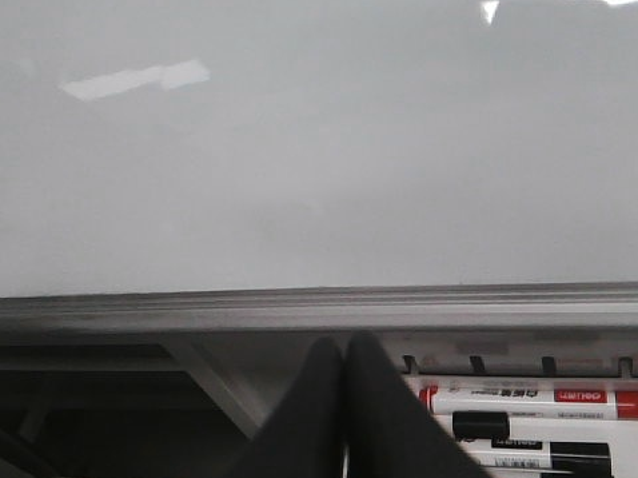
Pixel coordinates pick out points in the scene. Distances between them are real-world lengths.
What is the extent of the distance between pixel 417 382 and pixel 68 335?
7.99 inches

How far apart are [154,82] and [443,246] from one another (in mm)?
144

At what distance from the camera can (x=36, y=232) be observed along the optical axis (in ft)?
1.09

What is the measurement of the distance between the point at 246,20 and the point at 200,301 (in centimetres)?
12.9

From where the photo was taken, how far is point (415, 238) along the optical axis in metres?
0.27

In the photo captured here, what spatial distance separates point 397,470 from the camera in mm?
74

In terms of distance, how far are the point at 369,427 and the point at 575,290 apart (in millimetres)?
194

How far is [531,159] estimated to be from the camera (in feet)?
0.80

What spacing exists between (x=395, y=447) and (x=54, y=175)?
0.28 meters

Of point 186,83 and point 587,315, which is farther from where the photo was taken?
point 186,83

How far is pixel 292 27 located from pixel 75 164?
0.13 meters

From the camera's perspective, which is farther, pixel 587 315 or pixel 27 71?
pixel 27 71

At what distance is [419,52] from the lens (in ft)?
0.81

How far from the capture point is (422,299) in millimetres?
275

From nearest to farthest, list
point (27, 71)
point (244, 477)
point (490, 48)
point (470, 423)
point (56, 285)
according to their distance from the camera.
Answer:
point (244, 477) → point (490, 48) → point (27, 71) → point (56, 285) → point (470, 423)

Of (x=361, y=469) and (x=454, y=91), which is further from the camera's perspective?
(x=454, y=91)

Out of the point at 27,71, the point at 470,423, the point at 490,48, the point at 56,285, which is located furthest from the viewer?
the point at 470,423

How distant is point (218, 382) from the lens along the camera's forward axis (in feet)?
1.40

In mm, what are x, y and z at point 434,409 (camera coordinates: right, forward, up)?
(70, 400, -103)

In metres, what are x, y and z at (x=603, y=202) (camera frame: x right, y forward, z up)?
(0.107, 0.241, 0.014)

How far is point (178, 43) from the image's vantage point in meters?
0.28

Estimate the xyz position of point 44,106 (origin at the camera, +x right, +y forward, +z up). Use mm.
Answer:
(-128, 310, 62)

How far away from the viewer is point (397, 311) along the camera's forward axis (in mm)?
279
